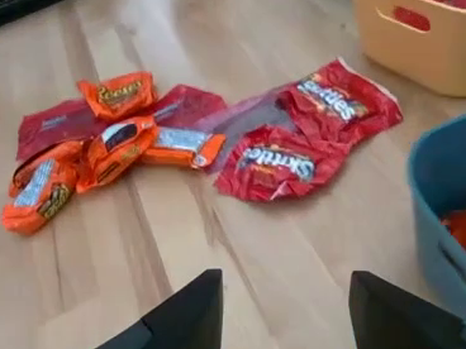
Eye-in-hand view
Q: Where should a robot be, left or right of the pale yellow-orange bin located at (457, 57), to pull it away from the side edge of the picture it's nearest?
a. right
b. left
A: b
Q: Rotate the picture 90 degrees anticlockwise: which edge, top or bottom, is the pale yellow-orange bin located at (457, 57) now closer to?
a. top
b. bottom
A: a
